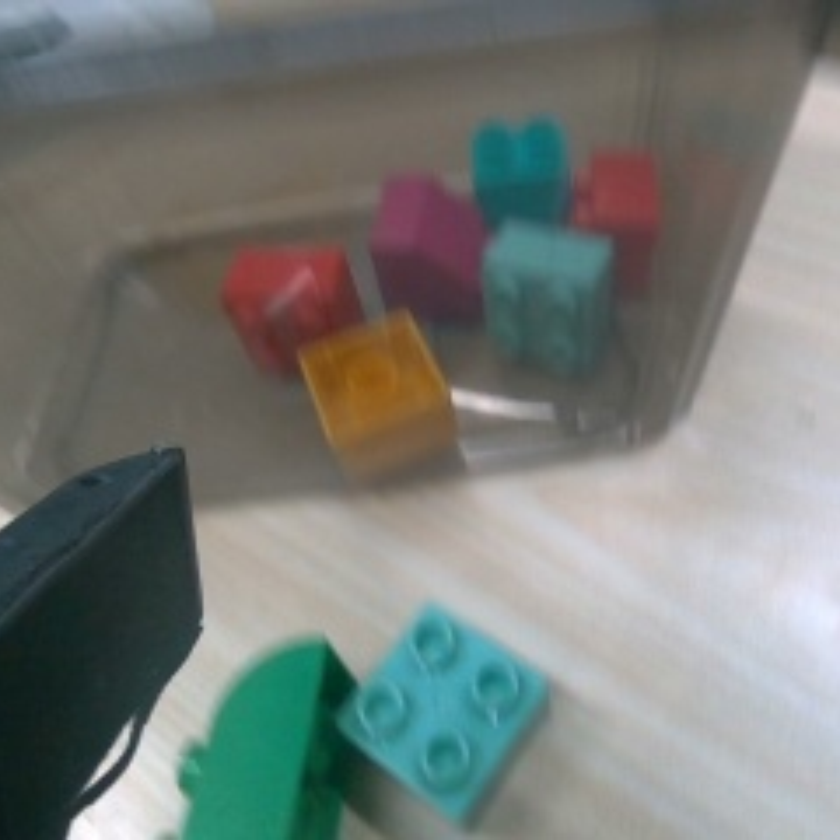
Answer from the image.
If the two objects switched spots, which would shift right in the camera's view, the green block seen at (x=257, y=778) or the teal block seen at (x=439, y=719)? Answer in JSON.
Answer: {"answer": "the green block"}
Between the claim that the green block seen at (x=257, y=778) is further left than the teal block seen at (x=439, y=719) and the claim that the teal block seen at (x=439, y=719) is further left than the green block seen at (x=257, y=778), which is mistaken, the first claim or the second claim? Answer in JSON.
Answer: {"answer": "the second claim"}
